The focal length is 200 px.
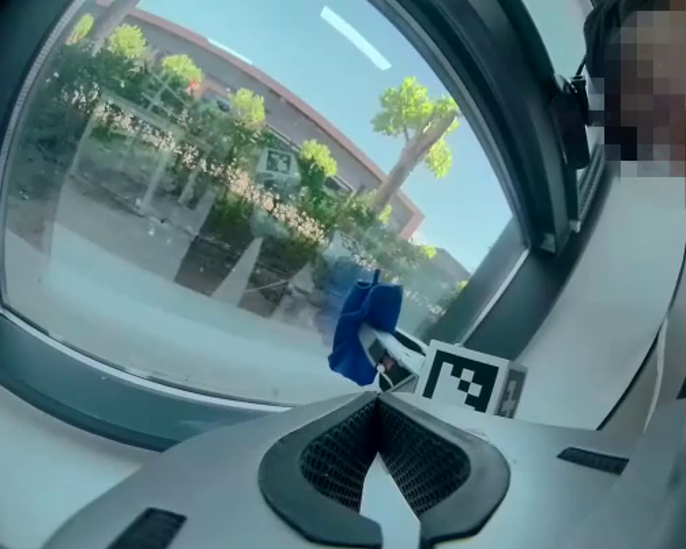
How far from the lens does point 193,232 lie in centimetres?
25.6

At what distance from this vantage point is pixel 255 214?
0.27 m

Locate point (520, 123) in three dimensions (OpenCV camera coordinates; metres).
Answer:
(0.238, -0.222, 0.191)

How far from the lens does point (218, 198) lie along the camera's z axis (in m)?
0.24

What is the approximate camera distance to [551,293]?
1.120 feet

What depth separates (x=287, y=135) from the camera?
0.736 feet

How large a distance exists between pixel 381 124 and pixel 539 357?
1.865 feet

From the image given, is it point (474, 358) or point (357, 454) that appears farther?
point (474, 358)

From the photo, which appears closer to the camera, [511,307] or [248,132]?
[248,132]

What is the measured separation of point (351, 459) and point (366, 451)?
0.01m

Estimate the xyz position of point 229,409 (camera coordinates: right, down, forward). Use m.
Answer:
(-0.189, 0.210, 0.275)

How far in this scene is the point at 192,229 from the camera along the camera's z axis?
0.25m

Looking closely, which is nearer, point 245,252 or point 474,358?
point 474,358

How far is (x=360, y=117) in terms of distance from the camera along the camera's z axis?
235 millimetres

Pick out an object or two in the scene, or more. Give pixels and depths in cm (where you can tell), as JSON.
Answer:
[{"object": "blue cloth", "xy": [360, 330], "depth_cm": 25.3}, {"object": "window glass", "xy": [203, 150]}]

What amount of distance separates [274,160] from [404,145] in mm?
181

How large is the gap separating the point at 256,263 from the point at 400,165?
0.26 metres

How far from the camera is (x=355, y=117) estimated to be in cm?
23.4
